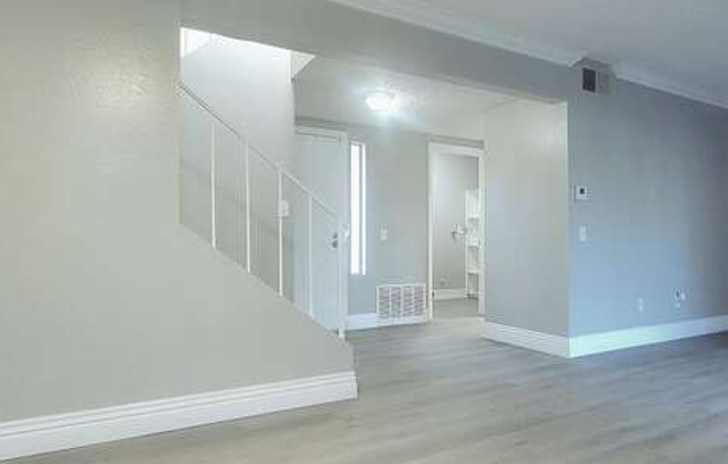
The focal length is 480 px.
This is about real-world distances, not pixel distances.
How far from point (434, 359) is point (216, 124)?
249 cm

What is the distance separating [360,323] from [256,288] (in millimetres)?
3006

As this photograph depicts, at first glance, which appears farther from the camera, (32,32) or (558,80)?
(558,80)

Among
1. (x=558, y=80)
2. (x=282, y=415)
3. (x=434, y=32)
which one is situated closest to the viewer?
(x=282, y=415)

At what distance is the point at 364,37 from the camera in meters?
3.00

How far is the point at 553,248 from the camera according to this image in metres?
4.03

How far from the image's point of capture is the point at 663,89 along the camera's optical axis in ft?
14.9

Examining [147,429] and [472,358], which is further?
[472,358]

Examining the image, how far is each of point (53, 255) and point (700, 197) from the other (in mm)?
5553

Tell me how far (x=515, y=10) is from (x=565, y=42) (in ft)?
2.39

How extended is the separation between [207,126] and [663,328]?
4469 millimetres

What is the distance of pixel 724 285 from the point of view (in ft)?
16.5

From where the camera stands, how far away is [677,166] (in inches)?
183

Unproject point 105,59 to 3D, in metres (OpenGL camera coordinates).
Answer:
(-1.21, 0.81, -2.34)

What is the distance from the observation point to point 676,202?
461 cm

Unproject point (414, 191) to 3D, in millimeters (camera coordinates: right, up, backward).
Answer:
(637, 498, -5981)

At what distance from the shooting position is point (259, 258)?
3.71 meters

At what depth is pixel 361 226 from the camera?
5642 millimetres

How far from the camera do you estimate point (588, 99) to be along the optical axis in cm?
404

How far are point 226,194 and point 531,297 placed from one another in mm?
2747

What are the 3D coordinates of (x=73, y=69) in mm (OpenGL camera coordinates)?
(-1320, 740, -2281)

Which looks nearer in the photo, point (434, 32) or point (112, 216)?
point (112, 216)

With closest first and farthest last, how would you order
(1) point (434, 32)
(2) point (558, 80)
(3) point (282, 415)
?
(3) point (282, 415) < (1) point (434, 32) < (2) point (558, 80)
